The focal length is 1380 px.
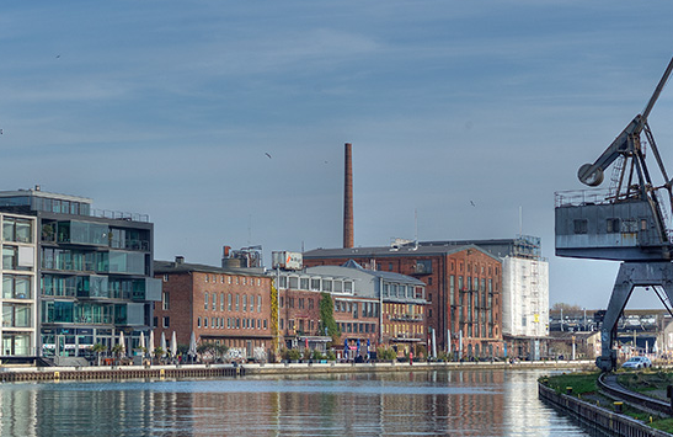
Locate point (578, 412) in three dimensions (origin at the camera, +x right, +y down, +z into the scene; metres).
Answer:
(11.59, 9.29, 65.59)

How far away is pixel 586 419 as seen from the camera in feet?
203

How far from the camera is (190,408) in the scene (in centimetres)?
7279

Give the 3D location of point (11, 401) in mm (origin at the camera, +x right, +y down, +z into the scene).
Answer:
(-18130, 10237, 77160)

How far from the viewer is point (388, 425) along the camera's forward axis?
59409 mm

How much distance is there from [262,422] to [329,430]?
541 cm

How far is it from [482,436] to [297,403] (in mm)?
26193

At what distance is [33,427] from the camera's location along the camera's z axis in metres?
55.4

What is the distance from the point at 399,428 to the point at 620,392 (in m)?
14.4

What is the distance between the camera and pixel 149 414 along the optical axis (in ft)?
218

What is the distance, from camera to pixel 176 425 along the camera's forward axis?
191ft

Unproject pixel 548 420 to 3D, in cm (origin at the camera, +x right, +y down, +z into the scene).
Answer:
(994, 948, 6449)

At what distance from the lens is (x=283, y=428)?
182ft

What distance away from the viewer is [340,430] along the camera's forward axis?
5529cm

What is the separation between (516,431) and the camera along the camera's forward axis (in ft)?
186
